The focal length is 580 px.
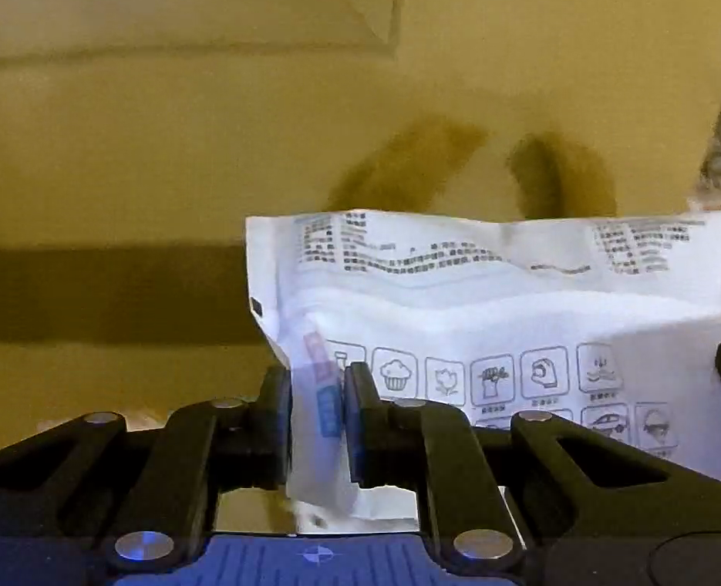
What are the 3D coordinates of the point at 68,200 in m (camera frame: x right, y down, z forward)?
(-0.174, -0.053, 0.311)

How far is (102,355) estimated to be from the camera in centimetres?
38.8

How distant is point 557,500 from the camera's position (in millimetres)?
76

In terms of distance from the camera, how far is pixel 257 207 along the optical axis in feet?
1.110

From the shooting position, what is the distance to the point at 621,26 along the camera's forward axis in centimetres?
29.9

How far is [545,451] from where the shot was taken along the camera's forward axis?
0.088m

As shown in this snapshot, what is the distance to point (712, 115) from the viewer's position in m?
0.352

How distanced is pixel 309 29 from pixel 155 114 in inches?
3.77

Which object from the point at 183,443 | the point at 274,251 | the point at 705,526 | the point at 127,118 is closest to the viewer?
the point at 705,526

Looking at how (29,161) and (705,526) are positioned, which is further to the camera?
(29,161)

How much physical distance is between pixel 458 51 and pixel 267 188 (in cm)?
13.6

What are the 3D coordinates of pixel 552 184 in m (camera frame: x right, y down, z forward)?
(0.129, -0.070, 0.366)

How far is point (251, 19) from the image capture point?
0.267m

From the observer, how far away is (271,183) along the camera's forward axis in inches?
12.96

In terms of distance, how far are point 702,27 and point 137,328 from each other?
44.4 centimetres

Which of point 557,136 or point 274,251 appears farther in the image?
point 557,136

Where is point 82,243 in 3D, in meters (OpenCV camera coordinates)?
(-0.173, -0.029, 0.332)

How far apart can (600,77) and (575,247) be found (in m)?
0.177

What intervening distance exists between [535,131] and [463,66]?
67mm

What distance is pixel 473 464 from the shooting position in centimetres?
8.5

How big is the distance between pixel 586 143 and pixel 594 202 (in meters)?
0.041

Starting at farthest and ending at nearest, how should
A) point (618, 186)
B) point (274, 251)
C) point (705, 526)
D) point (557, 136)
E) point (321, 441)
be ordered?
point (618, 186) → point (557, 136) → point (274, 251) → point (321, 441) → point (705, 526)

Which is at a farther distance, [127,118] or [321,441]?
[127,118]
